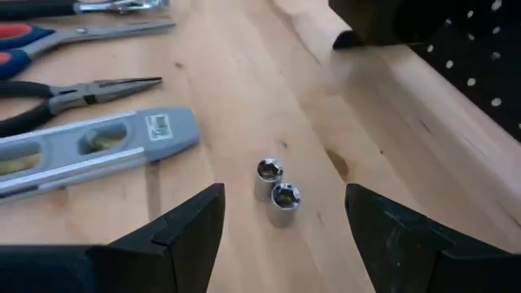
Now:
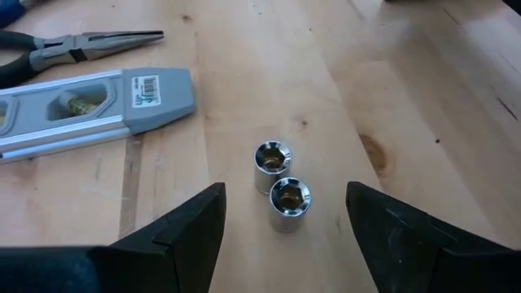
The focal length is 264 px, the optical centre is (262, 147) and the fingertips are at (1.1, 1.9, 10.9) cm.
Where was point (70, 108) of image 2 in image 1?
[94, 144]
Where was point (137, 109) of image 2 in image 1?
[154, 141]
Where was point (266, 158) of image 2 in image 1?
[264, 171]
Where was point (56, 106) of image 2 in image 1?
[84, 143]
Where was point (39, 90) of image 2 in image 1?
[66, 131]
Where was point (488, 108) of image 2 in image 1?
[413, 127]
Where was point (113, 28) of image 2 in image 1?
[116, 75]
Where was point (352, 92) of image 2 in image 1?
[317, 119]
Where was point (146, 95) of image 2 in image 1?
[159, 130]
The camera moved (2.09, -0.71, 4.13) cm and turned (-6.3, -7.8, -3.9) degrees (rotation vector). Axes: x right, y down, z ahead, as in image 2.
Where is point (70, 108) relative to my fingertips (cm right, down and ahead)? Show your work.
Match in image 1: (94, 144)
Lens distortion: small
Without the rotation = (94, 144) rotated by (6.3, 7.8, 3.9) degrees = (141, 106)
Parallax in x = 141 - 70 = 71 px
Pixels from centre = 141 - 262 = -121 px
Depth = (focal length × move right - pixels from centre × move ahead) / parallax = (264 × 2.09 - (-121) × 4.13) / 71 = (551.76 - (-499.73)) / 71 = 1051.49 / 71 = 14.8 cm
Right of the camera = (x - centre x) × depth / focal length = (70 - 262) × 14.8 / 264 = -10.8 cm
Down from the camera = (y - centre y) × depth / focal length = (108 - 147) × 14.8 / 264 = -2.2 cm
Offset = (right, down, depth) - fingertips = (-10.8, -2.2, 14.8) - (1.1, 1.9, 10.9) = (-11.9, -4.1, 3.9) cm
Would closing now pinch that exact spot? no
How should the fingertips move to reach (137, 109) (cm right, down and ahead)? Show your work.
Match in image 1: (154, 141)
Lens distortion: small
Without the rotation = (154, 141) rotated by (6.3, 7.8, 3.9) degrees = (195, 107)
Parallax in x = 195 - 137 = 58 px
Pixels from centre = 195 - 262 = -67 px
Depth = (focal length × move right - pixels from centre × move ahead) / parallax = (264 × 2.09 - (-67) × 4.13) / 58 = (551.76 - (-276.71)) / 58 = 828.47 / 58 = 14.3 cm
Right of the camera = (x - centre x) × depth / focal length = (137 - 262) × 14.3 / 264 = -6.8 cm
Down from the camera = (y - centre y) × depth / focal length = (109 - 147) × 14.3 / 264 = -2.1 cm
Offset = (right, down, depth) - fingertips = (-6.8, -2.1, 14.3) - (1.1, 1.9, 10.9) = (-7.9, -4.0, 3.4) cm
Would closing now pinch that exact spot? no
